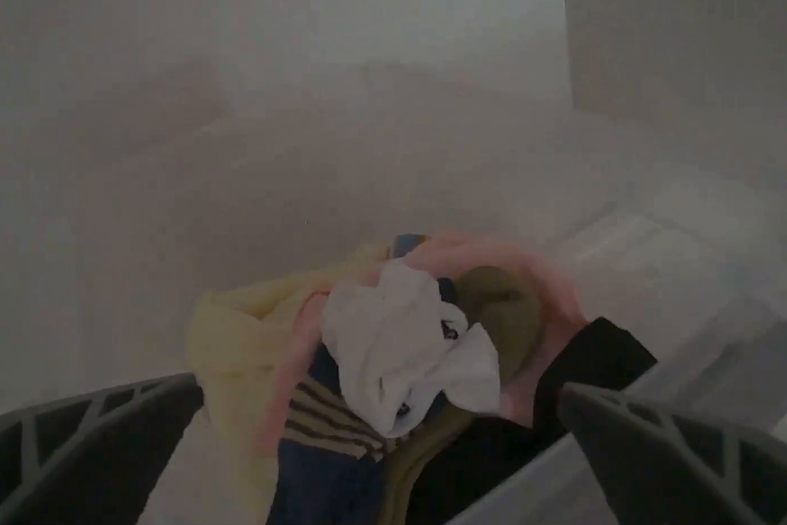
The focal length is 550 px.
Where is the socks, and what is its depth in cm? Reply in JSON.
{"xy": [404, 355], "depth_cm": 30.0}
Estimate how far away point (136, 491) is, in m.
0.087
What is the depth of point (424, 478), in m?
0.290
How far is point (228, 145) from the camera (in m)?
0.574
